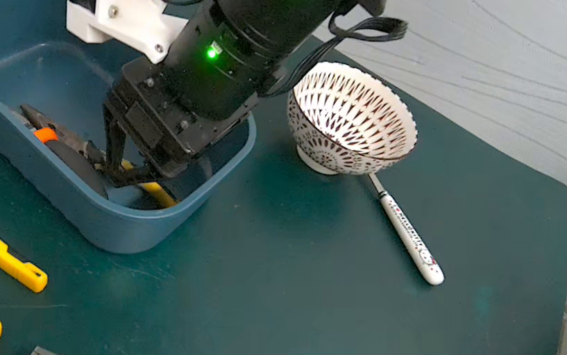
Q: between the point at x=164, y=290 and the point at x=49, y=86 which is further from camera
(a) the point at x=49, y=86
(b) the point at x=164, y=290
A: a
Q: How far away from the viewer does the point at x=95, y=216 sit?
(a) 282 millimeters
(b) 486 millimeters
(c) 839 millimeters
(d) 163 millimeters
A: a
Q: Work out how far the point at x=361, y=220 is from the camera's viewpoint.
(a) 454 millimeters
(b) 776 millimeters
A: a
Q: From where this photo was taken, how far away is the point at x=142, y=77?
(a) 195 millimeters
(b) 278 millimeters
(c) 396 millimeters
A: b
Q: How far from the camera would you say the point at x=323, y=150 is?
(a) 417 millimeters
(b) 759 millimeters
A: a
